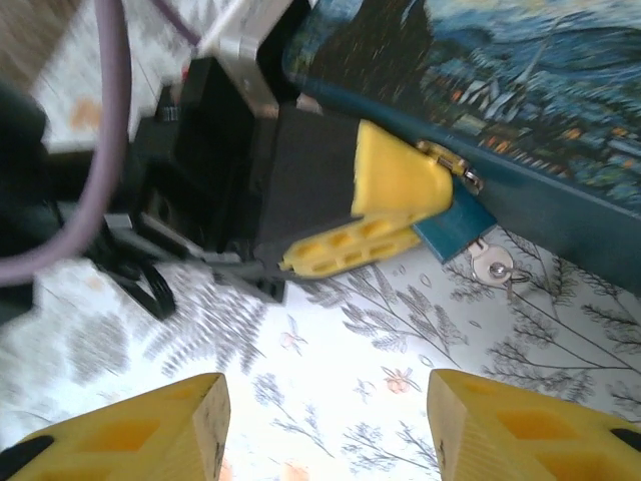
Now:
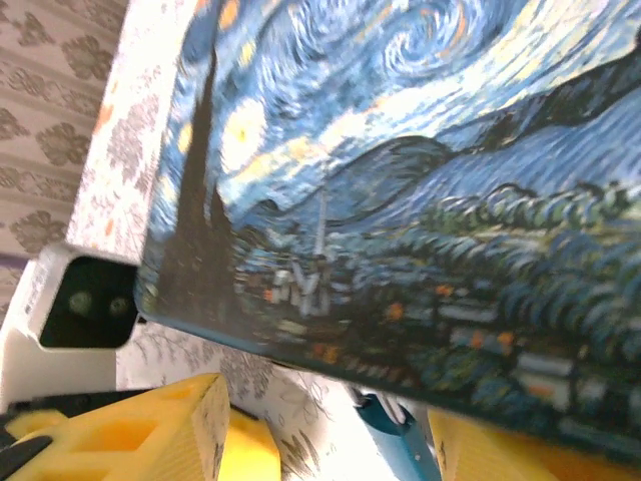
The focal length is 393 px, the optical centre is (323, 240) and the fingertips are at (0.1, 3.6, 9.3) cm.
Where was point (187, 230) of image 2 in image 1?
[373, 22]
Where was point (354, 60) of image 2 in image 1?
out of view
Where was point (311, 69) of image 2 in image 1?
out of view
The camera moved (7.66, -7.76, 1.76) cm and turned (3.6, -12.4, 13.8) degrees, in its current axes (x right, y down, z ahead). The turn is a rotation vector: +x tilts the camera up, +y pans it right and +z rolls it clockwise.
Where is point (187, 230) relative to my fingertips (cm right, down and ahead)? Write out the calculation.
Same point in image 1: (373, 22)
Lens distortion: small
Corrected for the turn = (373, 22) rotated by (-3.6, 12.4, -13.8) degrees = (407, 30)
Disparity in x = 407 - 187 = 220 px
Pixels from centre = 407 - 323 = 84 px
Depth = (focal length * move right - pixels from centre * move ahead) / disparity = (393 * 7.66 - 84 * 1.76) / 220 = (3010.38 - 147.84) / 220 = 2862.54 / 220 = 13.0 cm
Right of the camera = (x - centre x) * depth / focal length = (187 - 323) * 13.0 / 393 = -4.5 cm
Down from the camera = (y - centre y) * depth / focal length = (230 - 240) * 13.0 / 393 = -0.3 cm
From the fingertips = (right, down, depth) - fingertips = (-4.5, -0.3, 13.0) - (0.1, 3.6, 9.3) = (-4.6, -3.9, 3.7) cm
Between the fingers? no
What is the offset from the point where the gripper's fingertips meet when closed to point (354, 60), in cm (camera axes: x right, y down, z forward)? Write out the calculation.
Same point in image 1: out of view, so can't triangulate
Depth ≈ 8.8 cm
Right of the camera = (x - centre x) * depth / focal length = (354 - 323) * 8.8 / 393 = 0.7 cm
Down from the camera = (y - centre y) * depth / focal length = (60 - 240) * 8.8 / 393 = -4.0 cm
From the fingertips = (right, down, depth) - fingertips = (0.7, -4.0, 8.8) - (0.1, 3.6, 9.3) = (0.6, -7.6, -0.5) cm
Between the fingers? no
